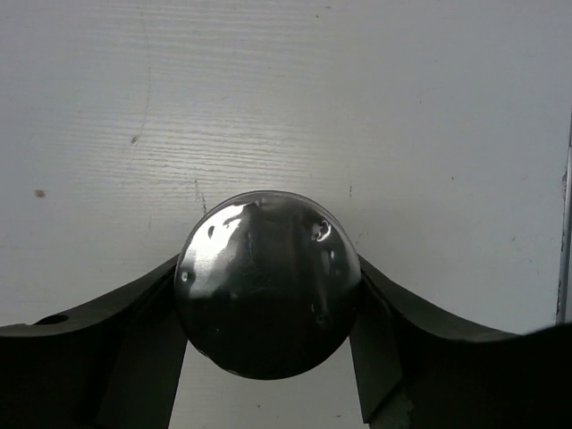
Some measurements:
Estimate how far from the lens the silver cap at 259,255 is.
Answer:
roughly 105 millimeters
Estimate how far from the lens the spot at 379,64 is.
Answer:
roughly 250 millimeters
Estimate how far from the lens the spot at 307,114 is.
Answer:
roughly 248 millimeters
